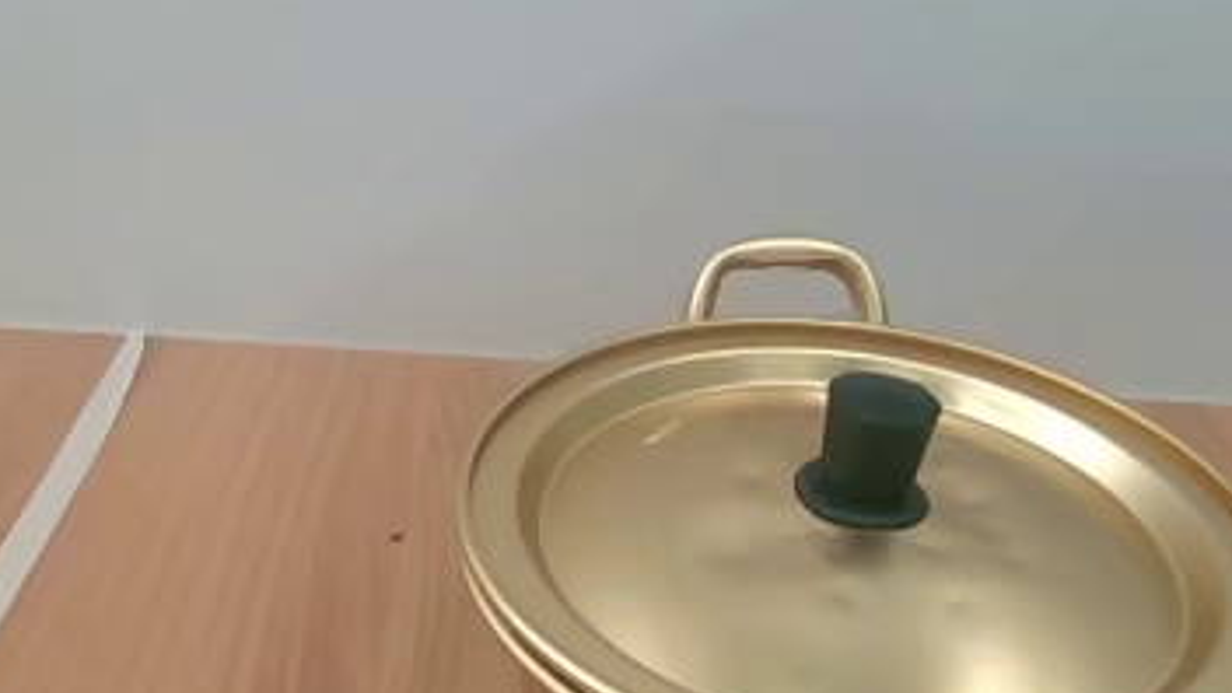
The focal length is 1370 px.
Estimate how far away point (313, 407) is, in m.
0.468
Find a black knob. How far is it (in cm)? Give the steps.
Location: (869, 456)
Edge pixels: (858, 528), (876, 372)
Size in the image = √((876 - 858)² + (528 - 372)²) = 157 px
Physical size ≈ 3.3 cm
Depth = focal length × physical size / size in the image = 1370 × 3.3 / 157 = 28.8 cm
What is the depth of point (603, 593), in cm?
26.9
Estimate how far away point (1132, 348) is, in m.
0.496
